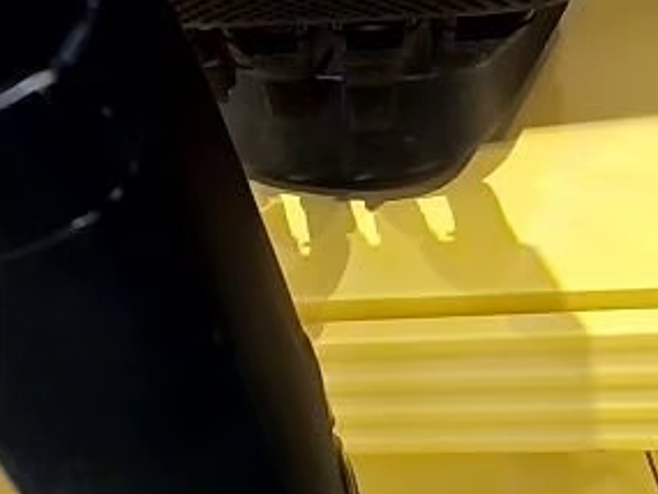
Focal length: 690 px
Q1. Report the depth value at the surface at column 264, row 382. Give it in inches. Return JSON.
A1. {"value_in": 2.4}

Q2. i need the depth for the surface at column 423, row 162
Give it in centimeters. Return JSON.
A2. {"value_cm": 18.5}

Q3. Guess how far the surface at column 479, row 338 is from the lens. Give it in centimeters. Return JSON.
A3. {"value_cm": 16.6}

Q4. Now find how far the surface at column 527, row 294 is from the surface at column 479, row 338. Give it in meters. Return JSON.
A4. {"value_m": 0.018}

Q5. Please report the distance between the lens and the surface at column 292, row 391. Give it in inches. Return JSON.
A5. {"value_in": 2.5}

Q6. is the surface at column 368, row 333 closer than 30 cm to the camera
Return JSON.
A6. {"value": true}

